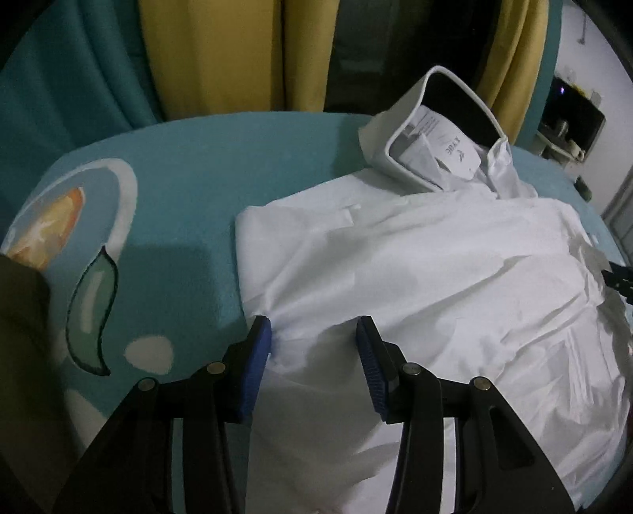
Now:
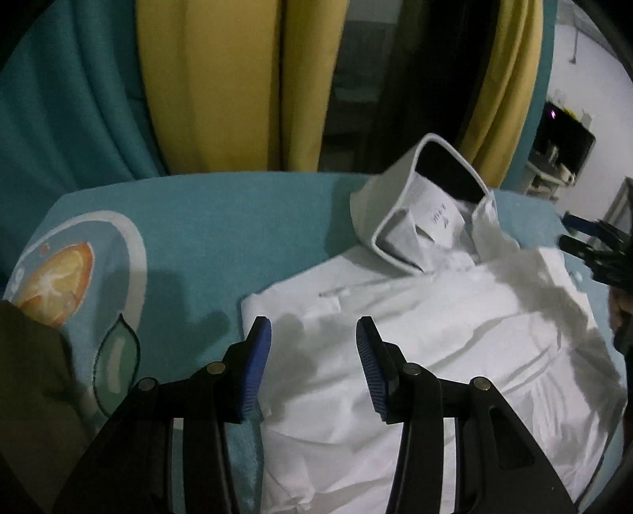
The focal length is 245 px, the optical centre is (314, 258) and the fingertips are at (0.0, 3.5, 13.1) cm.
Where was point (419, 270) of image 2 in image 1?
[439, 188]
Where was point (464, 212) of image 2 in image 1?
[479, 151]
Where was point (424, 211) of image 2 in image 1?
[438, 142]
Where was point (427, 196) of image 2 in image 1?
[440, 129]
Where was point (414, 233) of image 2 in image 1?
[430, 155]
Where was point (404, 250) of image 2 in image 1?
[421, 169]
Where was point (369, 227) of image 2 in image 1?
[381, 143]
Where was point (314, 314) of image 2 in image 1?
[321, 228]
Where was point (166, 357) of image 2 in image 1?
[145, 285]
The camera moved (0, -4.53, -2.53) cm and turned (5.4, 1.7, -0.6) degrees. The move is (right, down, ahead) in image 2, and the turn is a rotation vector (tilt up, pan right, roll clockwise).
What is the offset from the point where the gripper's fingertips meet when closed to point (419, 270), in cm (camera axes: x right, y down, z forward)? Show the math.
Match in image 1: (439, 188)
Lens distortion: too large to triangulate
Depth by eye ≈ 19.6 cm
Right of the camera ≈ 9.0 cm
Down from the camera ≈ 1.0 cm
Offset = (right, down, depth) - fingertips = (9.0, 1.0, 19.6) - (0.0, 3.5, 13.1) = (9.0, -2.5, 6.5) cm
Between the fingers? no
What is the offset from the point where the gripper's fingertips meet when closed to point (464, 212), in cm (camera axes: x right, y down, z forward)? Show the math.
Match in image 1: (479, 151)
Lens distortion: too large to triangulate
Depth by eye ≈ 26.0 cm
Right of the camera ≈ 18.7 cm
Down from the camera ≈ -5.8 cm
Offset = (right, down, depth) - fingertips = (18.7, -5.8, 26.0) - (0.0, 3.5, 13.1) = (18.7, -9.3, 12.9) cm
Between the fingers? no
